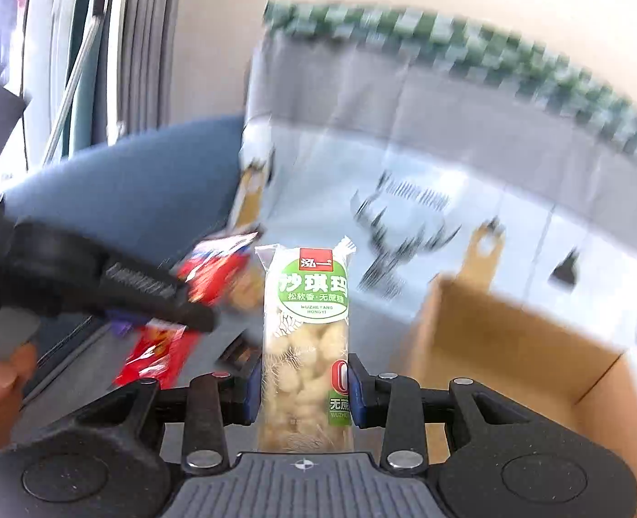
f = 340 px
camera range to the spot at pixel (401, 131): 55.7 centimetres
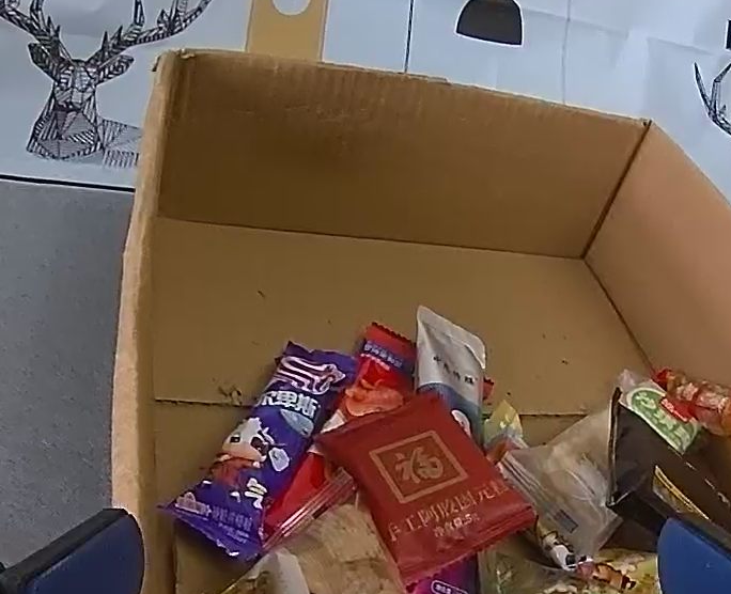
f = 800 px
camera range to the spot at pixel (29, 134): 51.6 centimetres
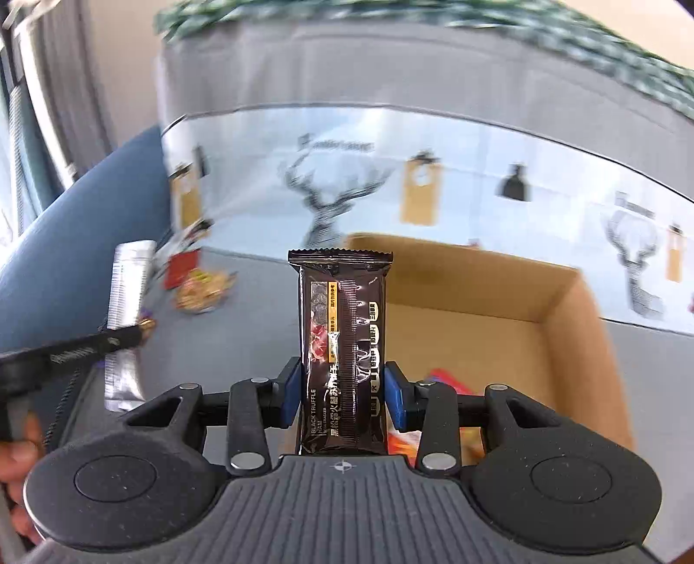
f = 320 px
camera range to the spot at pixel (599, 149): 42.1 centimetres
